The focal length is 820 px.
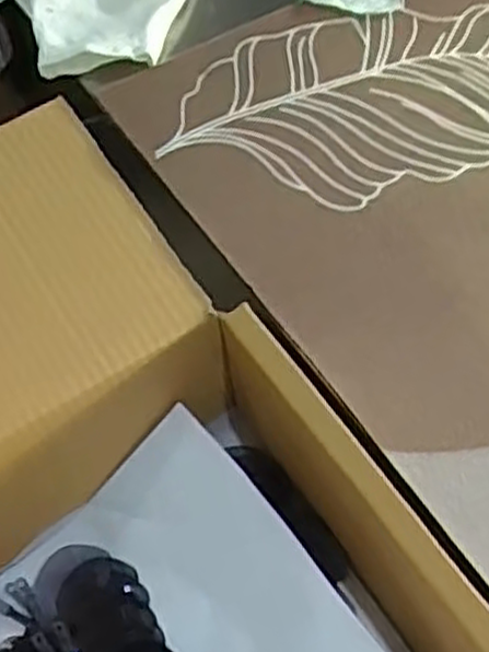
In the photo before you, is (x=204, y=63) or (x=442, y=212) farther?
(x=204, y=63)

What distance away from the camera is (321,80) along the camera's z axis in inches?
21.03

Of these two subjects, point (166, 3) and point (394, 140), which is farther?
point (166, 3)

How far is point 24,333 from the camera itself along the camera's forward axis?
416mm

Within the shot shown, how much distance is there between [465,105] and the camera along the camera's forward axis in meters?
0.525

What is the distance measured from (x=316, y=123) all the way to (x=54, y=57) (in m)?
0.173

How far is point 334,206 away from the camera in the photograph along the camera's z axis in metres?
0.470

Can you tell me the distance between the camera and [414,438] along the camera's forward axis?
15.32 inches

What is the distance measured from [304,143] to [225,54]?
9.1 centimetres

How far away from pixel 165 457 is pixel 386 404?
0.443 feet

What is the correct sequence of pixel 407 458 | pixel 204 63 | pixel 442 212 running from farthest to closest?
pixel 204 63 → pixel 442 212 → pixel 407 458

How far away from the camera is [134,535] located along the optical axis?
1.535 feet

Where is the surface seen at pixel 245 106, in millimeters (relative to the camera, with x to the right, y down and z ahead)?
(0, -134, 514)

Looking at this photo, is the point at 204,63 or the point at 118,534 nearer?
the point at 118,534

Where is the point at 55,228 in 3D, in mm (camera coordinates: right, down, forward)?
(-101, -52, 439)

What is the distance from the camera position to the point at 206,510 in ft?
1.489

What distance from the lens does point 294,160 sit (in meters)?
0.488

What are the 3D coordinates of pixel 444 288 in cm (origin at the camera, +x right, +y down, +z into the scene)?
(10.5, -1.9, 43.7)

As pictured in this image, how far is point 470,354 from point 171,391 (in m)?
0.157

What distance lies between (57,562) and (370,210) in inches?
10.53

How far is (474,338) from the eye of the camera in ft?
1.381

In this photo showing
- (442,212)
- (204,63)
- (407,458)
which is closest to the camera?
(407,458)

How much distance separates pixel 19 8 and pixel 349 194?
0.280 meters
